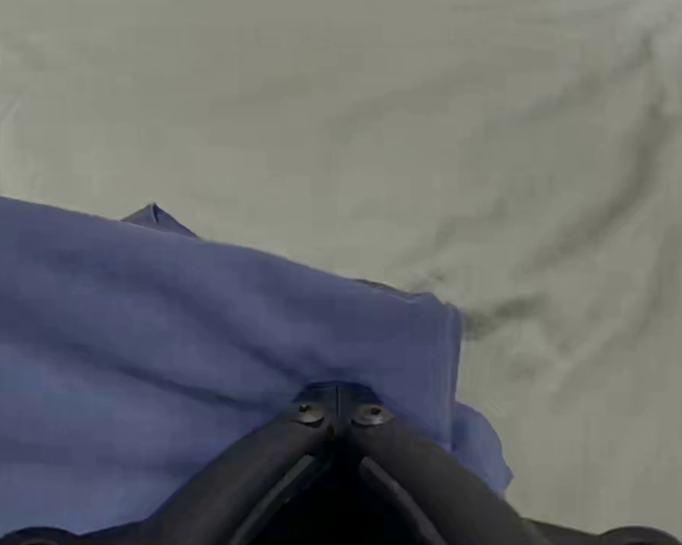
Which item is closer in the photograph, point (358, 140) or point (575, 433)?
point (575, 433)

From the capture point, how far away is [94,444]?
0.119 metres

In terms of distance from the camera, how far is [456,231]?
0.534 feet

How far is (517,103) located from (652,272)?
4.40 inches

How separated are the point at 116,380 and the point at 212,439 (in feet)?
0.123

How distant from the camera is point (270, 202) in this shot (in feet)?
0.576

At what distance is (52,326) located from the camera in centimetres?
13.0

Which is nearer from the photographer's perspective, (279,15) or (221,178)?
(221,178)

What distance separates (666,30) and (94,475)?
18.02 inches

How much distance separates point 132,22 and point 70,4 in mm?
153

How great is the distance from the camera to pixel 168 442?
120 millimetres

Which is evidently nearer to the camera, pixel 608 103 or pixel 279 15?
pixel 608 103

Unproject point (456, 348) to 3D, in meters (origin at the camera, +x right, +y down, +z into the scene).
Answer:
(0.033, 0.022, 0.121)

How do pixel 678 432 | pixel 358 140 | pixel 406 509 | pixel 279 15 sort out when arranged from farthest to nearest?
pixel 279 15
pixel 358 140
pixel 678 432
pixel 406 509

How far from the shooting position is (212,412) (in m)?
0.124

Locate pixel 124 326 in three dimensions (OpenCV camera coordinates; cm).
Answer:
(-6.7, 1.9, 12.5)

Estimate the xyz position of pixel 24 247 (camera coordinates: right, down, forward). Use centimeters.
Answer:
(-10.8, -0.4, 12.3)

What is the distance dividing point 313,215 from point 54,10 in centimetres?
43.1

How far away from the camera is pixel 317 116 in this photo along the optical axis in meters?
0.205

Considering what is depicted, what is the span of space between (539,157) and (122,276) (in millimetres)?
178

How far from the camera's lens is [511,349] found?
13.6cm

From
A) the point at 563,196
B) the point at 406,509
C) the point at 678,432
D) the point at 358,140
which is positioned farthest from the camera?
the point at 358,140

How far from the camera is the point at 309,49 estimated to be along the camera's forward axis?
0.243m
